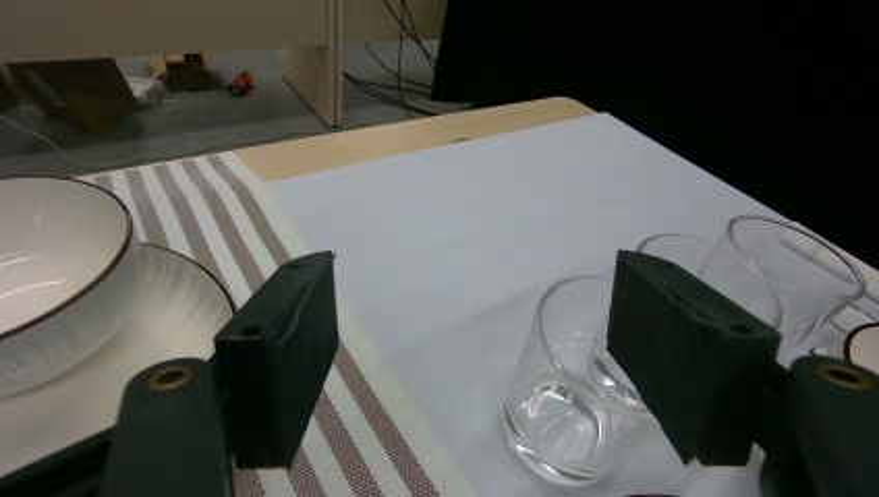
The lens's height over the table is 23 cm.
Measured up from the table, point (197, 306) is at 2 cm.
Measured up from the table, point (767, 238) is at 7 cm.
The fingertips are 15 cm off the table.
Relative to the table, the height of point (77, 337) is 6 cm.
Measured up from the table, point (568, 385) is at 8 cm.
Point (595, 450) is 5 cm above the table.
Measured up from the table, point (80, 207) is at 6 cm.
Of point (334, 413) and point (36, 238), point (36, 238) is higher.
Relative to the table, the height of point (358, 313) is 0 cm.
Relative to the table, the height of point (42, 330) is 7 cm.
